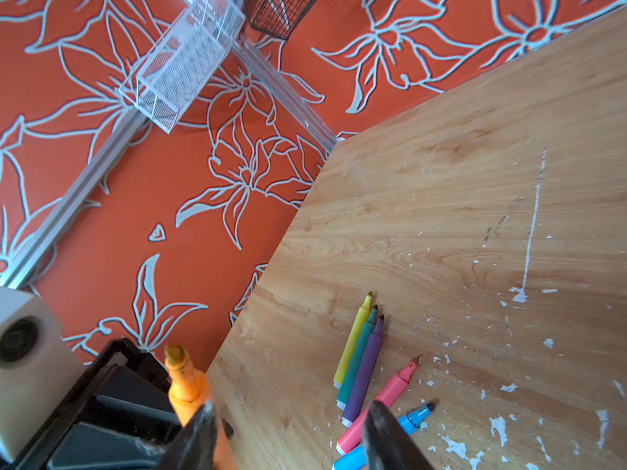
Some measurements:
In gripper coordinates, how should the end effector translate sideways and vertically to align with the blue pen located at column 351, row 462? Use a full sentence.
The gripper should go 2.4 inches to the right and 8.4 inches down.

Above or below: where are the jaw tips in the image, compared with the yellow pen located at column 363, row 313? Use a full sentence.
In the image, the jaw tips are below the yellow pen located at column 363, row 313.

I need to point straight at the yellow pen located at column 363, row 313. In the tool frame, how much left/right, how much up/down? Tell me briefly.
Go 3.8 inches to the right and 6.0 inches down.

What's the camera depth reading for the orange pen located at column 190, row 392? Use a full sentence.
The orange pen located at column 190, row 392 sits about 4.3 inches away.

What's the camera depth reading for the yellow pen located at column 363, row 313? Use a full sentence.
The yellow pen located at column 363, row 313 sits about 14.9 inches away.

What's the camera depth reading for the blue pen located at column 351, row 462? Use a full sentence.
The blue pen located at column 351, row 462 sits about 11.2 inches away.

